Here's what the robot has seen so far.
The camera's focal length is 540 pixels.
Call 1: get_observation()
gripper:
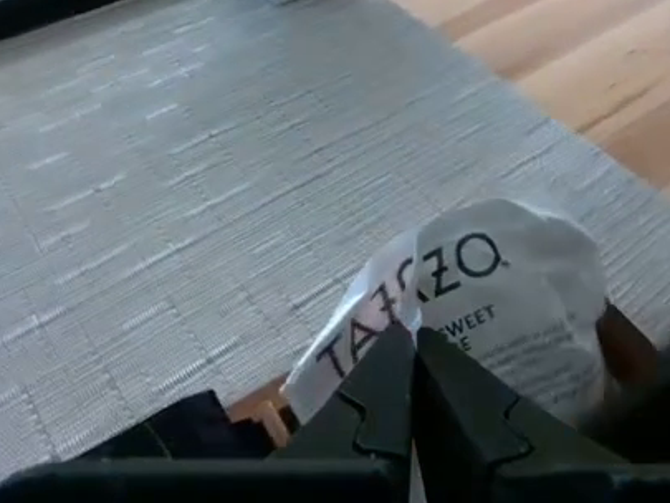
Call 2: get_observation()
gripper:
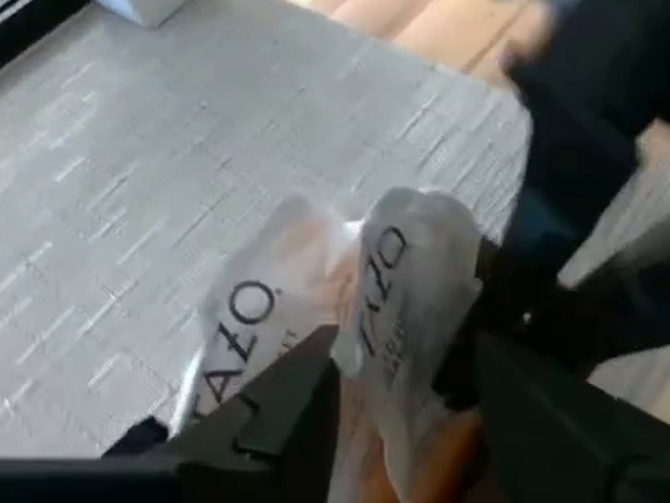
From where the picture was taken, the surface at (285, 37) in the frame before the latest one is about 11.8 in away.
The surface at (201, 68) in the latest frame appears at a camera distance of 11.8 in.
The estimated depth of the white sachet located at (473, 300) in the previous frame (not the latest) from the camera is 4.4 in.
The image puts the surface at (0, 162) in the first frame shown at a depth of 9.7 in.
